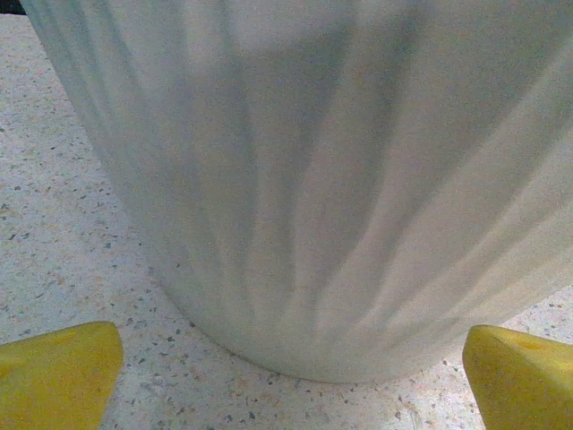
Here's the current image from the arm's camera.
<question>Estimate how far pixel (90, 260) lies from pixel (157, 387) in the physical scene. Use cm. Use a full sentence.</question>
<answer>From pixel (157, 387) to pixel (90, 260) it is 7.9 cm.</answer>
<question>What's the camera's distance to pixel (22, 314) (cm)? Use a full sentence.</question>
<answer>Along the camera's viewing axis, pixel (22, 314) is 16.2 cm out.</answer>
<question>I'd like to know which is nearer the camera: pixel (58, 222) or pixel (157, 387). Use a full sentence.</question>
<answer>Weighing pixel (58, 222) against pixel (157, 387) for camera distance, the nearer is pixel (157, 387).</answer>
